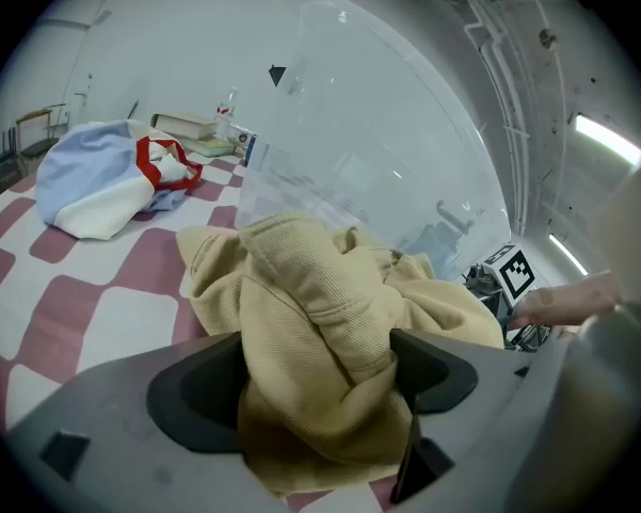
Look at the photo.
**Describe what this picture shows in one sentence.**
A gripper holds a bunched-up tan cloth over a table with a checkered covering, with another pile of fabric, a clear plastic container and a white wall beyond it.

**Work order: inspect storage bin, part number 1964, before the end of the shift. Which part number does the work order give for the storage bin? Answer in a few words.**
Part number 1964

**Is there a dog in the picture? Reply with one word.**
No

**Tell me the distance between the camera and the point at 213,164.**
33.6 cm

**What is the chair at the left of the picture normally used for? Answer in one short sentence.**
It is used for sitting on.

